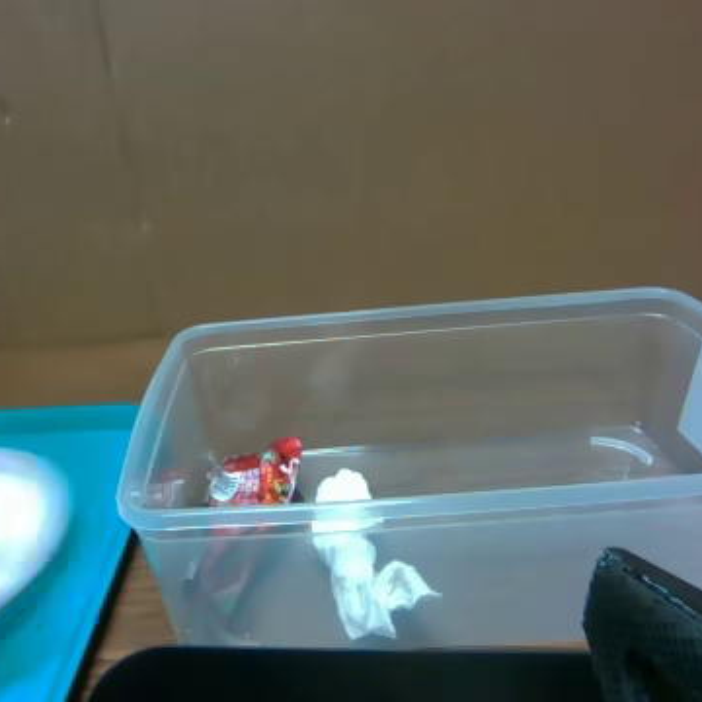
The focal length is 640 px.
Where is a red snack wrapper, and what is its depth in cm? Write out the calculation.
Location: (254, 480)
Opposite edges: (216, 473), (298, 470)
Apparent size = √((298 - 216)² + (473 - 470)²) = 82 px
Real size ≈ 5.1 cm
Distance = focal length · real size / apparent size = 640 · 5.1 / 82 = 39.8 cm
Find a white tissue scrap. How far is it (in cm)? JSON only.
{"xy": [371, 593], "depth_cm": 27.9}
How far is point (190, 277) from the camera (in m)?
0.62
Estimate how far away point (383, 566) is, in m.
0.27
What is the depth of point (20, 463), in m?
0.44
